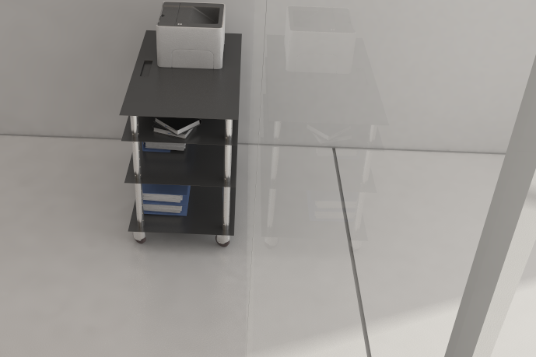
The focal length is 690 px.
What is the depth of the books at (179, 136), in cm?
345.7
